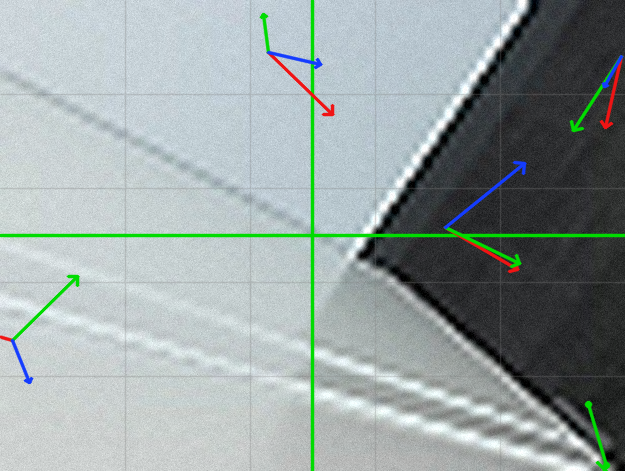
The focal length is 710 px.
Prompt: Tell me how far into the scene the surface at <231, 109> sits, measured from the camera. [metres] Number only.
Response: 1.23

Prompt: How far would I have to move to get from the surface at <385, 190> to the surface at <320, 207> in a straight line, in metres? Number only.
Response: 0.14

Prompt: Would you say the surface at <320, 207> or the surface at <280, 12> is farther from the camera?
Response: surface at <320, 207>

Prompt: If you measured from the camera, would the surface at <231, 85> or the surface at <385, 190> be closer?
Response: surface at <231, 85>

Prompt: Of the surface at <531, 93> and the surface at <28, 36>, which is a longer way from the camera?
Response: surface at <531, 93>

